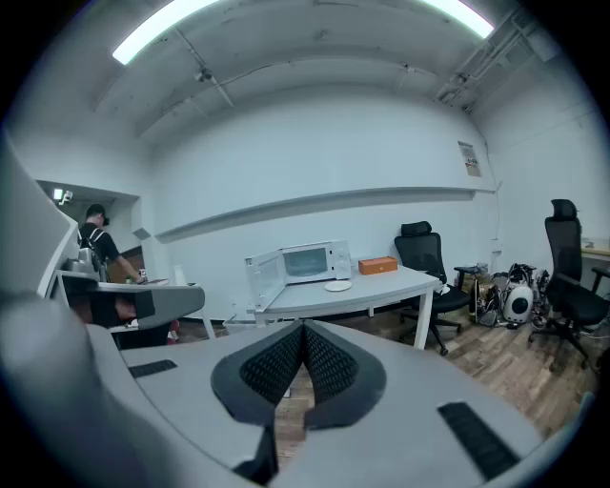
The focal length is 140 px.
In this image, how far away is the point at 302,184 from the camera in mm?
1449

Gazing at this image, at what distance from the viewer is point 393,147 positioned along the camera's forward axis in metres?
1.337

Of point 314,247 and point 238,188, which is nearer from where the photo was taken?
point 314,247

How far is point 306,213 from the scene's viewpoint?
5.264 ft

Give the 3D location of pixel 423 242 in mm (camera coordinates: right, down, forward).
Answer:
(1293, -56, 1312)

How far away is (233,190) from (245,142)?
24.82 inches

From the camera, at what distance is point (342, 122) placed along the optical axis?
4.481 ft

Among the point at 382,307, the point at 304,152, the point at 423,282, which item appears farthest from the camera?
the point at 382,307

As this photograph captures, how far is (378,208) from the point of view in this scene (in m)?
1.536

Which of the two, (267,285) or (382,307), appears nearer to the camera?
(267,285)

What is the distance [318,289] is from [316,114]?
6.365 feet

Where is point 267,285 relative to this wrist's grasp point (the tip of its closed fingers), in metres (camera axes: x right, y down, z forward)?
(-0.180, 0.136, 0.588)

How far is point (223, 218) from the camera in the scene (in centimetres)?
168.3

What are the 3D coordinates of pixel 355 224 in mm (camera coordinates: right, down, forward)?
(578, -263, 1569)

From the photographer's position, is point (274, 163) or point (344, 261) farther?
point (274, 163)

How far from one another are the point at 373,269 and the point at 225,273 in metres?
1.715

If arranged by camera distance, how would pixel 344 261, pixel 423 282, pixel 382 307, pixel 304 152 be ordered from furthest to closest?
pixel 382 307 → pixel 304 152 → pixel 344 261 → pixel 423 282

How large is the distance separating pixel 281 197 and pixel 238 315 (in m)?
1.587

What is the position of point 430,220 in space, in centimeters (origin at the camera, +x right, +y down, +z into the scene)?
(160.1, -34.6, 148.5)

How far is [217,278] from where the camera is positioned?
1748 mm

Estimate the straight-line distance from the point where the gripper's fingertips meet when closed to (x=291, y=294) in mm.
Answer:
726

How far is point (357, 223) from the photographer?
5.141 feet

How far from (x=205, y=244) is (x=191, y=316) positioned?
4.720 ft

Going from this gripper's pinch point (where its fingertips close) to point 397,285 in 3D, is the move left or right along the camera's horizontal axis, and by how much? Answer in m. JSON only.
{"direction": "right", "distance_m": 0.486}

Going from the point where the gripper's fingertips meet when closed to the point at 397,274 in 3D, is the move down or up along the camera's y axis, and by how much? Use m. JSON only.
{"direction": "down", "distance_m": 0.113}

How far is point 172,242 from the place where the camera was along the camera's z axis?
5.832ft

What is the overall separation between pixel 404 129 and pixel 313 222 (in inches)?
67.78
